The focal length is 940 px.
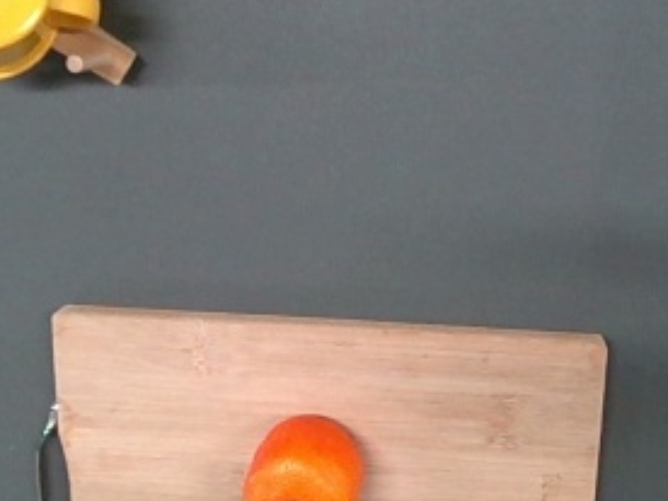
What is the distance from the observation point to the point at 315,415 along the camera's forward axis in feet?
1.865

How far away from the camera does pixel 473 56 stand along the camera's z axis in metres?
0.519

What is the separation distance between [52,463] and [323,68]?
308mm

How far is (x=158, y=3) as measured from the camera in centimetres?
53.7

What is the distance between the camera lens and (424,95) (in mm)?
528

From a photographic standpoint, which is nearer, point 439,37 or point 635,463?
point 439,37

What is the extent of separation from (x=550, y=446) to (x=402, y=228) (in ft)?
0.514

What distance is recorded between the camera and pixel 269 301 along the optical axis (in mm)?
570

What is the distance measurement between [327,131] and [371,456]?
197 millimetres

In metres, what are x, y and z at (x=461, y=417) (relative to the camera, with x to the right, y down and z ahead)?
(0.076, 0.099, 0.557)

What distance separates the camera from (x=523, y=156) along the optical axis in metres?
0.528

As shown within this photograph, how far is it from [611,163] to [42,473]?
406mm

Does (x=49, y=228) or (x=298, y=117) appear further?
(x=49, y=228)

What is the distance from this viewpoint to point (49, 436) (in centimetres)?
61.3

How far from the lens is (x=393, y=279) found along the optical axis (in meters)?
0.556

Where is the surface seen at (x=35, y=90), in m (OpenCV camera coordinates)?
(-0.174, -0.094, 0.560)

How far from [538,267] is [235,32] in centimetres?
22.0

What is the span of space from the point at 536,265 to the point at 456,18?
0.488 feet

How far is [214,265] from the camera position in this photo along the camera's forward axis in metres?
0.570

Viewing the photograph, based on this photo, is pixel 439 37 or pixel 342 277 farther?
pixel 342 277

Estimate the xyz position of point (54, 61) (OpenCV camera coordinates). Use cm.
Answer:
(-16.2, -11.0, 55.4)
